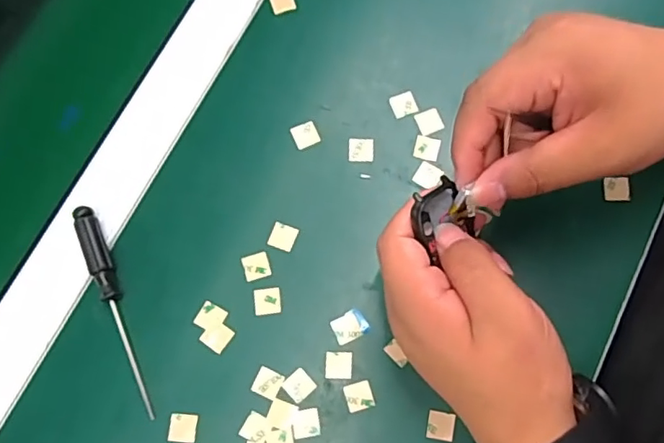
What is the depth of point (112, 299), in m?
0.323
